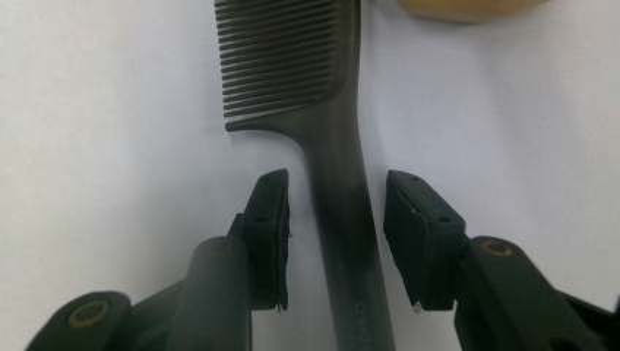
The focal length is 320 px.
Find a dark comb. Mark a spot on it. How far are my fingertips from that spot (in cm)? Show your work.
Where the fingertips would meet: at (334, 193), depth ≈ 11.2 cm
Dark comb: at (278, 32), depth ≈ 10.6 cm
Ahead = object depth - fingertip depth = 10.6 - 11.2 = -0.6 cm
Right of the fingertips ≈ -1.9 cm
Down from the fingertips ≈ -5.4 cm
Distance = √(ahead² + right² + down²) = √((-0.6)² + (-1.9)² + (-5.4)²) = 5.8 cm
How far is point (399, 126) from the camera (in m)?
0.11
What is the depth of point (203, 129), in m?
0.12
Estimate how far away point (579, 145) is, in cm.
10.9
